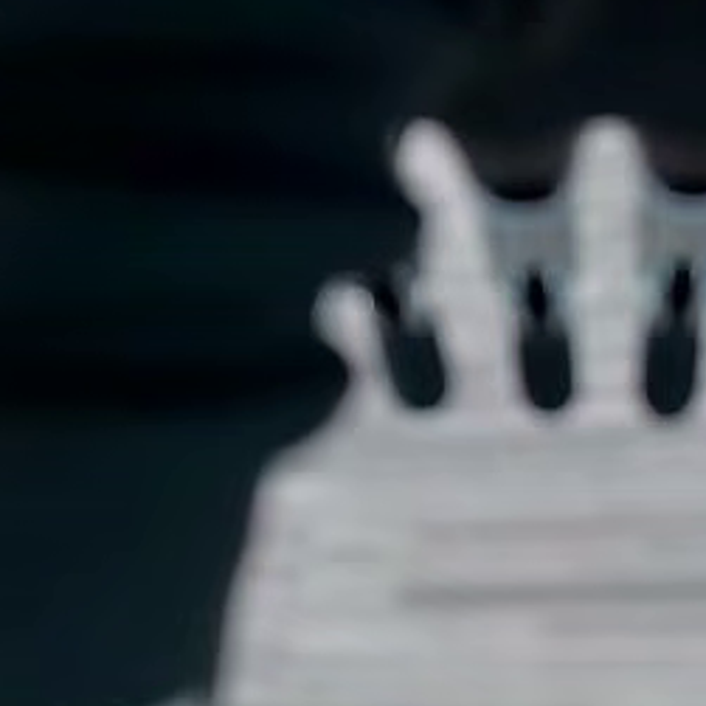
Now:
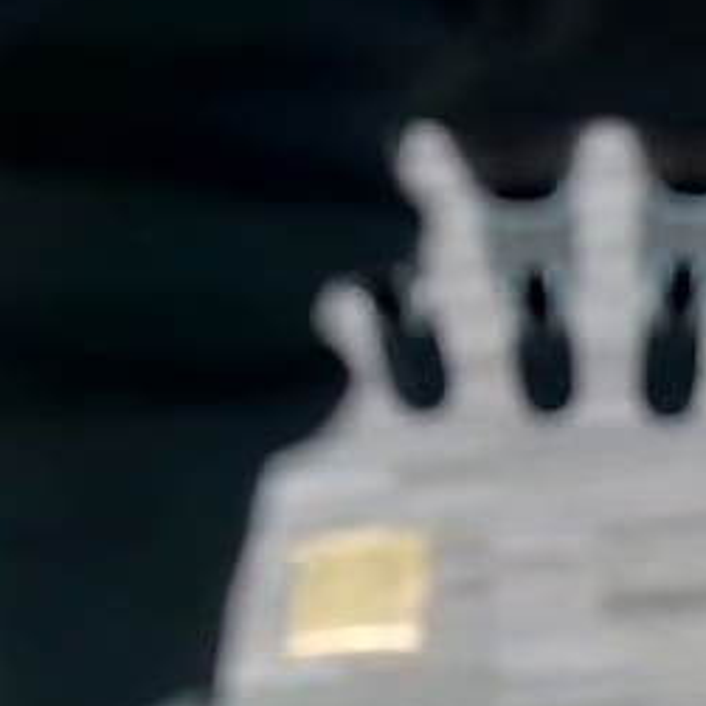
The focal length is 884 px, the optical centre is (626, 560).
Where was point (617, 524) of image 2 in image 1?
[431, 524]
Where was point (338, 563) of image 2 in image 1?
hidden
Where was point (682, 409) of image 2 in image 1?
on the gripper
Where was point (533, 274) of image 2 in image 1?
on the gripper
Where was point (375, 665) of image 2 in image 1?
hidden
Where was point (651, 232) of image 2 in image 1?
on the gripper
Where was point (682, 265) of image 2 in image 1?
on the gripper
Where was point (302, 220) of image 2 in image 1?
on the gripper
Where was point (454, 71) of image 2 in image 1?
on the gripper
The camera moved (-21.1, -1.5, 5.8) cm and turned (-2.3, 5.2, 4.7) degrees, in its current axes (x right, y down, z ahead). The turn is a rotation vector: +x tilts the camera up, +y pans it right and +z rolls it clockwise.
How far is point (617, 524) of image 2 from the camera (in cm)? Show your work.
Match in image 1: (431, 524)
Lens distortion: small
Corrected for the turn = (431, 524) rotated by (2.3, -5.2, -4.7) degrees = (341, 507)
Parallax in x = 341 − 617 = -276 px
Pixels from centre = 341 − 626 = -285 px
Depth = (focal length × move right − pixels from centre × move ahead) / parallax = (884 × (-21.1) − (-285) × 5.8) / (-276) = (-18652.4 − (-1653)) / (-276) = -16999.4 / (-276) = 61.6 cm
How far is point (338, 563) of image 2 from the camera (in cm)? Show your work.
Match in image 1: hidden, so can't triangulate
Depth by eye ≈ 63.4 cm
